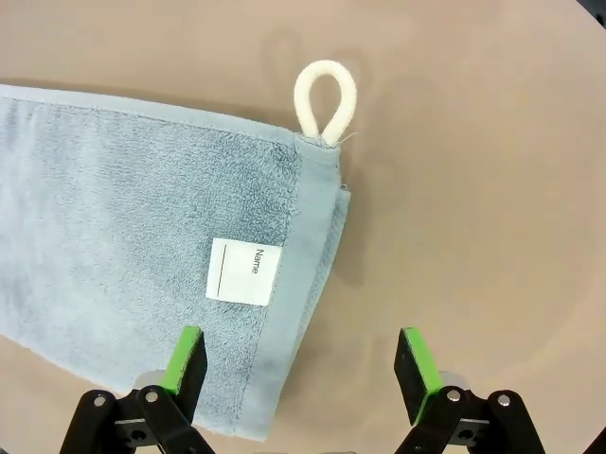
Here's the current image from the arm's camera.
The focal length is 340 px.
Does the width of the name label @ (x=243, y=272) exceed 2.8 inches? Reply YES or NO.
NO
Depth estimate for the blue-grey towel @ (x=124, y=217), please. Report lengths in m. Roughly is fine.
The blue-grey towel @ (x=124, y=217) sits about 0.16 metres away.
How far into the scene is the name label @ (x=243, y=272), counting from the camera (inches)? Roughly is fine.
That's 7 inches.
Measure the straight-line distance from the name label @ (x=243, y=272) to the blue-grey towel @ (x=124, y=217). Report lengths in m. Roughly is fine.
Best guess: 0.07 metres.
